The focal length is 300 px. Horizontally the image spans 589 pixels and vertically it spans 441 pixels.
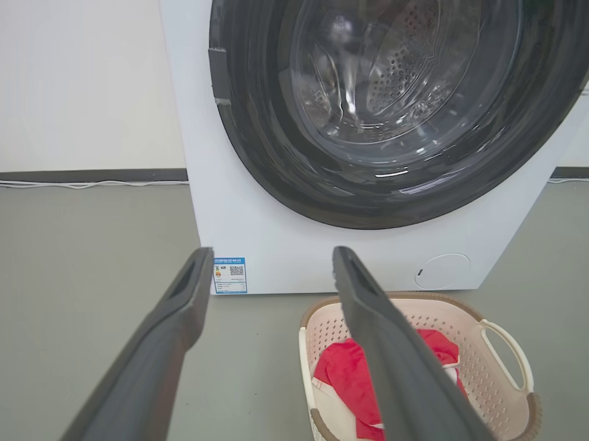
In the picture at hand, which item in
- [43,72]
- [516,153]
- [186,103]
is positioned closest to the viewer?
[186,103]

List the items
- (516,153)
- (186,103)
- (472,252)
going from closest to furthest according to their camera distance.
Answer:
(186,103) < (516,153) < (472,252)

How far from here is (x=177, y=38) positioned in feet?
1.115

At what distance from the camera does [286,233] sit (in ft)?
1.778

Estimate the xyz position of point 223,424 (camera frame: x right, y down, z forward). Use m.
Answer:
(-0.114, 0.327, 0.474)

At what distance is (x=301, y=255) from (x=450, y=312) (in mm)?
270

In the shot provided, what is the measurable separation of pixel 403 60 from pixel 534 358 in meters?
0.590

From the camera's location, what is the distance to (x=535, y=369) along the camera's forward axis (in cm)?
55.8

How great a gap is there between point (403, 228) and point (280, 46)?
0.367 meters

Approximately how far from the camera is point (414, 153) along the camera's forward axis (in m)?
0.481

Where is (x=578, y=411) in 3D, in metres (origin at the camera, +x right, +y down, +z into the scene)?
(0.476, 0.322, 0.501)

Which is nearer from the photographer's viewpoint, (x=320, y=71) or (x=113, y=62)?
(x=320, y=71)

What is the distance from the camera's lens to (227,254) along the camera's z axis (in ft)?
1.860

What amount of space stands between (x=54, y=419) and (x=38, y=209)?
2.341 ft

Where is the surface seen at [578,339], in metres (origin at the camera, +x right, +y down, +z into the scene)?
(0.569, 0.240, 0.608)

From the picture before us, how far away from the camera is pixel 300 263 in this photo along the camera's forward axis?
0.594 m

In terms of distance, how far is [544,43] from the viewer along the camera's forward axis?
0.371 meters

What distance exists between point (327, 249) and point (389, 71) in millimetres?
316

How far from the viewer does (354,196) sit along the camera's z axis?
48.7 cm

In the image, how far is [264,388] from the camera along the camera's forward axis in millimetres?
521

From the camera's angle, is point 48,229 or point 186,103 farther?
point 48,229

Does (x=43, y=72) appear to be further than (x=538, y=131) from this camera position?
Yes

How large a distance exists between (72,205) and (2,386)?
1.961ft
